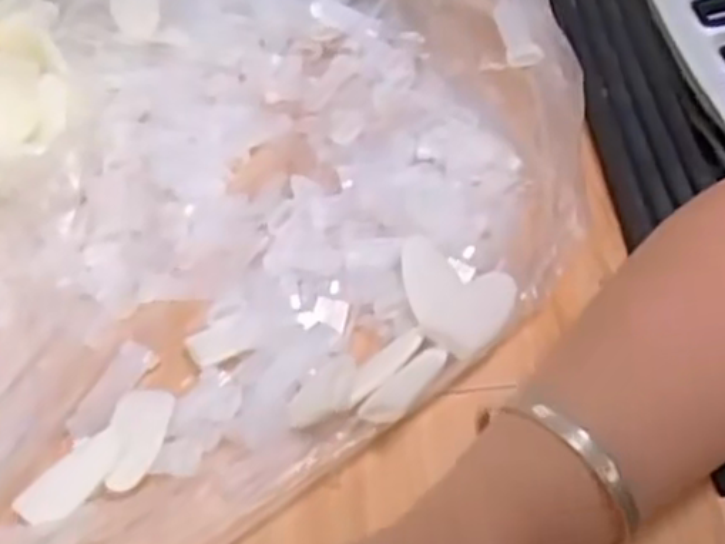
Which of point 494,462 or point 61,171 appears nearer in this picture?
point 494,462

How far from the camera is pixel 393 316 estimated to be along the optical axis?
0.425 m

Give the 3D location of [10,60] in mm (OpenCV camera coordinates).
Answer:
(-158, -95, 468)

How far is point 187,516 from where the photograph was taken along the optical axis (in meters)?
0.372

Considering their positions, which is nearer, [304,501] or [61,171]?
[304,501]

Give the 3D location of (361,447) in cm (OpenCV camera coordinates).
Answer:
(-0.1, 6.5, 38.3)

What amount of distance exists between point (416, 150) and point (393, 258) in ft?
0.218

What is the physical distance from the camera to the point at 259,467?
0.382 meters

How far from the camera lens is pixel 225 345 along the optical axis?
417 millimetres

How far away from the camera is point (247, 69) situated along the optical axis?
537 millimetres

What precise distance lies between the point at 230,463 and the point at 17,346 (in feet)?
0.369

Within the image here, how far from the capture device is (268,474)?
38.1 cm

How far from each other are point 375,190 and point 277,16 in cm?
13.3

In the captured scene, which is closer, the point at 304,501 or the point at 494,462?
the point at 494,462

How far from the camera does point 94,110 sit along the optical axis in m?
0.485

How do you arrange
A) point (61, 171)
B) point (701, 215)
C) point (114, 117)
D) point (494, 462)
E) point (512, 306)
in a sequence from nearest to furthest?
1. point (494, 462)
2. point (701, 215)
3. point (512, 306)
4. point (61, 171)
5. point (114, 117)

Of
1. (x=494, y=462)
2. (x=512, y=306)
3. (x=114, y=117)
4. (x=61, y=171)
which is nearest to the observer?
(x=494, y=462)

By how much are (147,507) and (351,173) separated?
18.9cm

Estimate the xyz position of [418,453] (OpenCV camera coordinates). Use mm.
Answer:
(22, 71, 400)

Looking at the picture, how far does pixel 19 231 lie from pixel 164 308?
0.069m

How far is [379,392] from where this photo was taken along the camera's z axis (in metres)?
0.386

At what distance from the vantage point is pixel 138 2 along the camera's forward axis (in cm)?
53.0
